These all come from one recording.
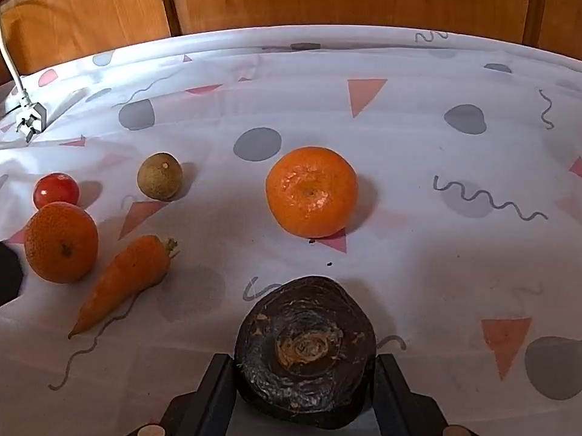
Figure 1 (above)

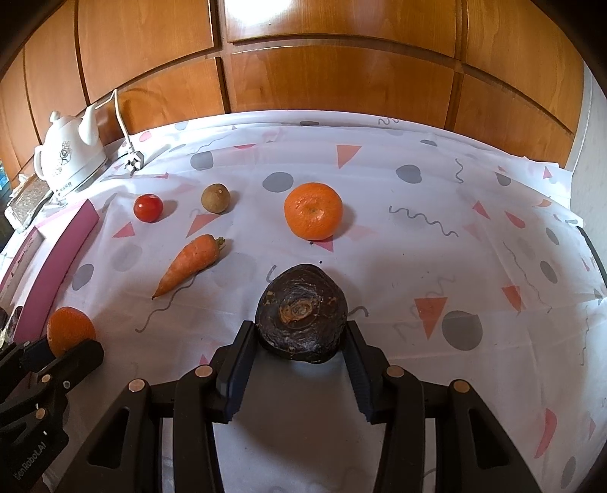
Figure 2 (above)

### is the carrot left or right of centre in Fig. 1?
left

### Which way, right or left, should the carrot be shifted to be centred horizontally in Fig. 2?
right

